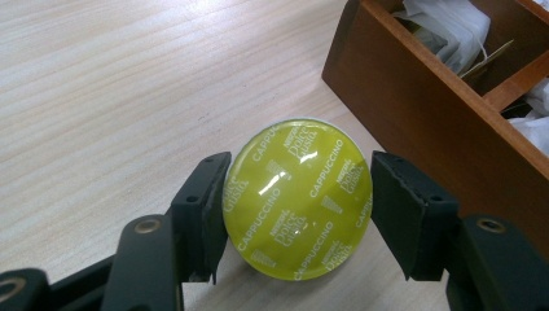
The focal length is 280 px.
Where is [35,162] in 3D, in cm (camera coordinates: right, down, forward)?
(-10.8, 0.3, 12.6)

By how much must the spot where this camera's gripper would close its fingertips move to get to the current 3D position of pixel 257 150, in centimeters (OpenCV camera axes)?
(-1.5, -0.9, -2.8)

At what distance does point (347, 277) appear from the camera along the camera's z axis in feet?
0.395

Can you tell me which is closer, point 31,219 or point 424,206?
point 424,206

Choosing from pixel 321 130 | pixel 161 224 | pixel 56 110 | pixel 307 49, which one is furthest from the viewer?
pixel 307 49

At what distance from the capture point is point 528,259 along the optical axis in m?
0.052

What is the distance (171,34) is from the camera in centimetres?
16.2

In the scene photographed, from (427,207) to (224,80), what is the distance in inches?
4.72

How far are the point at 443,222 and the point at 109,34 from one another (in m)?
0.183

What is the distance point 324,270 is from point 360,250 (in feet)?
0.154

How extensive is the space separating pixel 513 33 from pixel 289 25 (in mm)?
112

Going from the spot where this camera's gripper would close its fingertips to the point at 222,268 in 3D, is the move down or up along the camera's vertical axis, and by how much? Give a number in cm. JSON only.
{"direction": "down", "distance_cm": 4.0}

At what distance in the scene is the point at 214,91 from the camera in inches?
5.89

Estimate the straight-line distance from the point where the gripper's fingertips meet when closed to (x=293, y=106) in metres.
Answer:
0.050

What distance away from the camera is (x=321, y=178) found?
0.084m

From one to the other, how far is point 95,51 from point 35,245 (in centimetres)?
10.2

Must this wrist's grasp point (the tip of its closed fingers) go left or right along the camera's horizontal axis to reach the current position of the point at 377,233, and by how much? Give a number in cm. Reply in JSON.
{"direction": "right", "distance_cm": 3.7}

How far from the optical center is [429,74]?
0.101 metres

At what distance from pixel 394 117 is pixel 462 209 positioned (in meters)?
0.048

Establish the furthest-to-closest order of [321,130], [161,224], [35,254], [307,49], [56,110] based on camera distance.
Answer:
1. [307,49]
2. [56,110]
3. [35,254]
4. [321,130]
5. [161,224]

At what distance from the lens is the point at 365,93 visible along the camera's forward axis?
0.442 feet

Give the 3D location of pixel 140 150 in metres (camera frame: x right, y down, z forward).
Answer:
(-0.064, -0.002, 0.133)

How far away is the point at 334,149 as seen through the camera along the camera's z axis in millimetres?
86

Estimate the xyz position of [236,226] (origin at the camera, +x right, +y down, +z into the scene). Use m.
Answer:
(-0.011, 0.021, 0.083)

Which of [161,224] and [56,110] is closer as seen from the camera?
[161,224]

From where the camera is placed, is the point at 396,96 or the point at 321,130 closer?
the point at 321,130

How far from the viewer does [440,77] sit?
0.322ft
